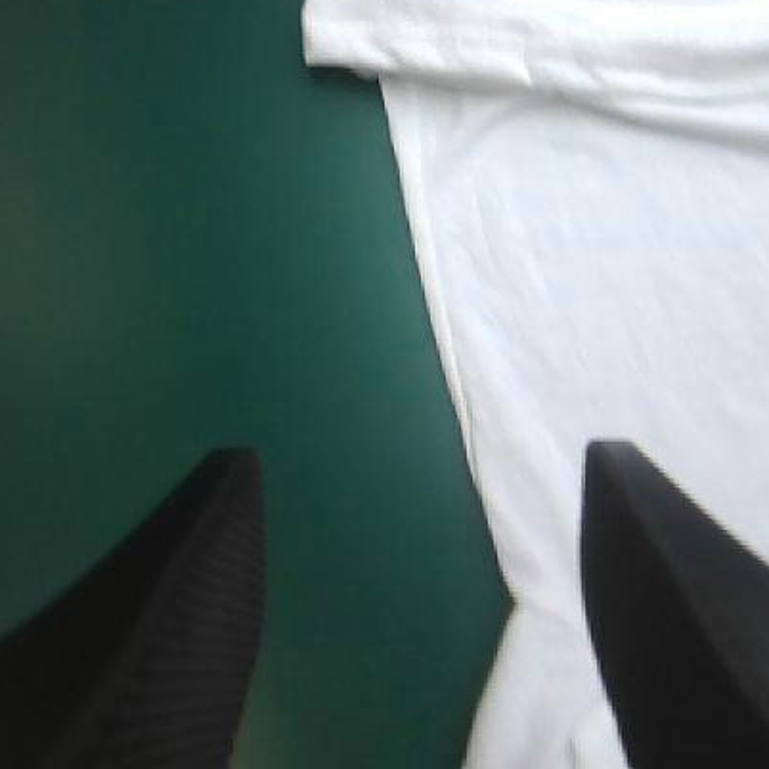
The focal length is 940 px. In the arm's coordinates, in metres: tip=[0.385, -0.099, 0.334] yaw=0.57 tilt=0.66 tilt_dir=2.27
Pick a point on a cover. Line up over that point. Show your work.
Cover: at (689, 253)
Spot straight below the gripper: (491, 535)
Gap right in the image ≈ 0.085 m
Gap up in the image ≈ 0.108 m
Image right, in the arm's axes = (cos(yaw), sin(yaw)) = (cos(0.57), sin(0.57)) = (0.842, 0.540)
Image up, in the arm's axes = (-sin(yaw), cos(yaw)) = (-0.540, 0.842)
Move = gap right * image right + gap up * image up = 0.085 * (0.842, 0.540) + 0.108 * (-0.540, 0.842) = (0.013, 0.137) m
New position = tip + move = (0.385, -0.099) + (0.013, 0.137) = (0.398, 0.038) m
Length of the move = sqrt(0.013^2 + 0.137^2) = 0.138 m
Lined up before the move (within 0.02 m)? 0.138 >= 0.02, so no
